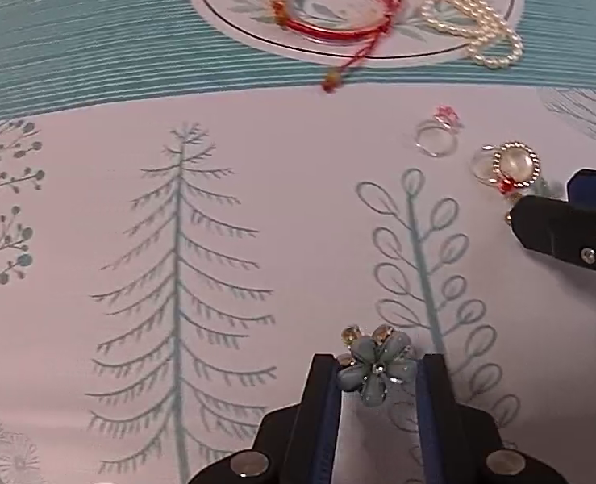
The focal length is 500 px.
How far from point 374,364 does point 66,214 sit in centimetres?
13.1

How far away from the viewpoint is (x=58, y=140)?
200 mm

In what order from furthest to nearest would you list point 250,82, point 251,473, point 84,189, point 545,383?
1. point 250,82
2. point 84,189
3. point 545,383
4. point 251,473

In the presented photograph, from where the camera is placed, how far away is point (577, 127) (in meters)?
0.198

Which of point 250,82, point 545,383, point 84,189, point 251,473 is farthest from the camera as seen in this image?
point 250,82

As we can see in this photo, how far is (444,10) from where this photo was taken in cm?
24.1

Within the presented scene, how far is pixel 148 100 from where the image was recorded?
20.9 cm

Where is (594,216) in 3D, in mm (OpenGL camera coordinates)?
(85, 7, -124)

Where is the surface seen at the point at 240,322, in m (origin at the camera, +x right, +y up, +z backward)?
(-0.019, -0.026, -0.159)

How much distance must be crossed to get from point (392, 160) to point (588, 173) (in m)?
0.076

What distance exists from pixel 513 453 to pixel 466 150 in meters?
0.141

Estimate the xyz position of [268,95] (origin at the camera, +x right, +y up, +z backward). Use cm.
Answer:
(-1.4, 6.3, -20.7)

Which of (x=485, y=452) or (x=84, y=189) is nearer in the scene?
(x=485, y=452)

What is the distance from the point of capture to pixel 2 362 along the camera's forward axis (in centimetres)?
15.3

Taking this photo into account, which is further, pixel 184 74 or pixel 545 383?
pixel 184 74

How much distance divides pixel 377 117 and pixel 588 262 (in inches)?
4.22

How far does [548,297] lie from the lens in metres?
0.158

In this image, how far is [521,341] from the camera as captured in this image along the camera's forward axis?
0.151m

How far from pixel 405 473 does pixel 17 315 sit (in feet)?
0.472

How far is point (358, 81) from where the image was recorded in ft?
0.691

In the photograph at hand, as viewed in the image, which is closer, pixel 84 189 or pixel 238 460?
pixel 238 460

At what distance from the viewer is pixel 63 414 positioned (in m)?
0.144
